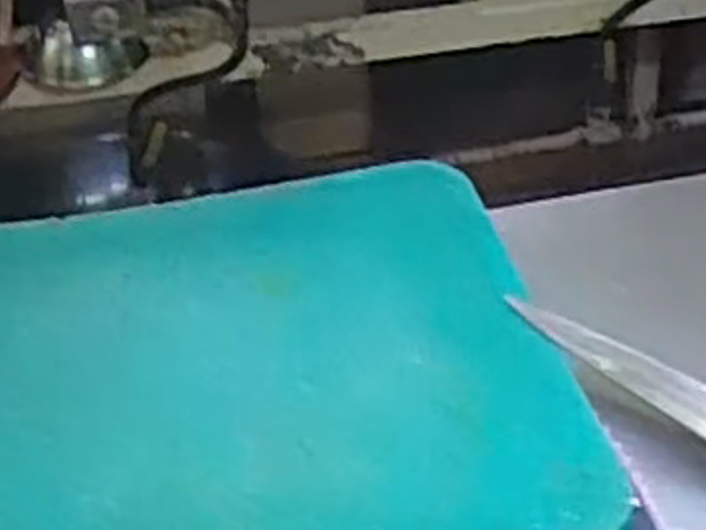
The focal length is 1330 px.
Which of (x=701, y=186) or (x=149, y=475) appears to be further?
(x=701, y=186)

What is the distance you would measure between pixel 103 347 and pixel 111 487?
0.110m

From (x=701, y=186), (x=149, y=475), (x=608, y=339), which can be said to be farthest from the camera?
(x=701, y=186)

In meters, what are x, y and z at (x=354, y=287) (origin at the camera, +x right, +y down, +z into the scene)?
(0.001, 0.012, 0.713)

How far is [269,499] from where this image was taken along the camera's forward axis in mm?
583

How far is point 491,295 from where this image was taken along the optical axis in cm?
69.4

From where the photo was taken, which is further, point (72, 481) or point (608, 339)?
point (608, 339)

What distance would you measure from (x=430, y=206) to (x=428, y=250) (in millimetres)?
41

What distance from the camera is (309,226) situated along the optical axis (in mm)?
766

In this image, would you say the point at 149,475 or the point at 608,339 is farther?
the point at 608,339

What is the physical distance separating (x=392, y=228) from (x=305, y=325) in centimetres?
9.4

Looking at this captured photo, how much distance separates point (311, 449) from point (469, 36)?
1.348m

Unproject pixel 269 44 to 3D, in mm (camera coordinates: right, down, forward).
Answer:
(-110, -292, 1794)

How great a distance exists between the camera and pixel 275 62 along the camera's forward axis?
71.58 inches

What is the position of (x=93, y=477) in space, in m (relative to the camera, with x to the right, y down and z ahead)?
(-0.117, 0.096, 0.600)

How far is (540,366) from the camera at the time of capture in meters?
0.649

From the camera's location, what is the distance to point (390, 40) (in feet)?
6.120

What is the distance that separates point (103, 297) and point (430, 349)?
0.608 ft

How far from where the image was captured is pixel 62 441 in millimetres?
624

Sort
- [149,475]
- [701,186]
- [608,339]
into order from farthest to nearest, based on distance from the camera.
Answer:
[701,186] → [608,339] → [149,475]

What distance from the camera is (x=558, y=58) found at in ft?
7.022

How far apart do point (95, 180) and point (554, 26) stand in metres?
0.880

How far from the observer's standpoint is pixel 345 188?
78.6cm
